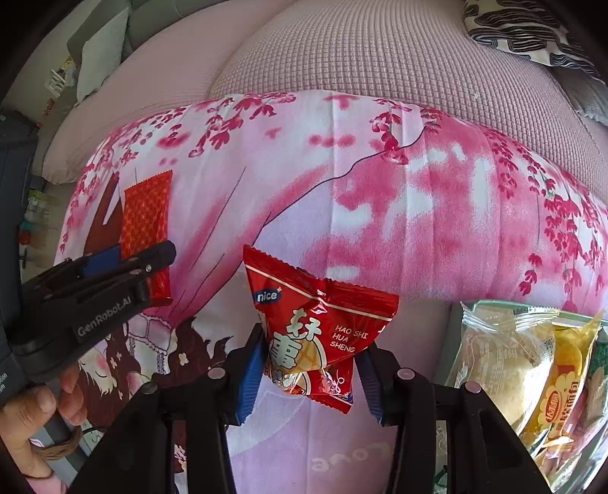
Work out how far the point at (326, 190) is from the camera's viewpoint. I need it in cm. Roughly is fine. Spell it out.
Fourteen centimetres
Could you estimate how far the point at (144, 246) is from the camera (cm)? Roughly is fine. Spell it out.
Fifteen centimetres
is there a crumpled red peanut packet here
Yes
